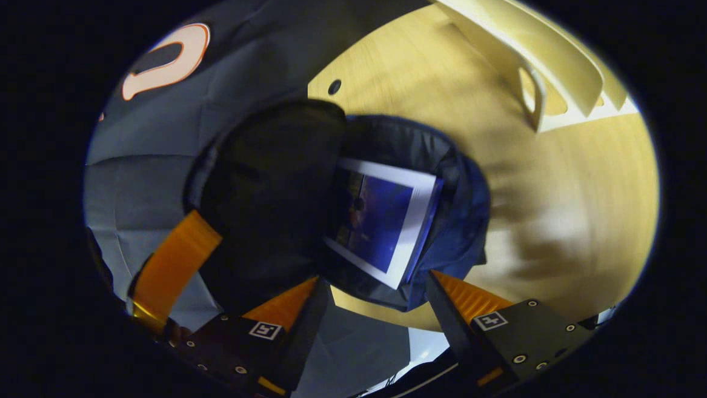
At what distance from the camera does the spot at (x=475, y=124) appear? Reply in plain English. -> The spot at (x=475, y=124) sits about 211 mm away.
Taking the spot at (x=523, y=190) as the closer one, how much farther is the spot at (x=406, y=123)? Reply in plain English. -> 64 mm behind.
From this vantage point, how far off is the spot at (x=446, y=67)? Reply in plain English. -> Approximately 226 mm.
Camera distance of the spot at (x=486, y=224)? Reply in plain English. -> Roughly 194 mm.
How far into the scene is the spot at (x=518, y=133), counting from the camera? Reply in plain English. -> About 167 mm.
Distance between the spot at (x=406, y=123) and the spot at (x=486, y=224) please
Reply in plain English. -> Roughly 180 mm.
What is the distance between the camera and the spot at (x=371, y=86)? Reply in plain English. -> The spot at (x=371, y=86) sits about 352 mm away.
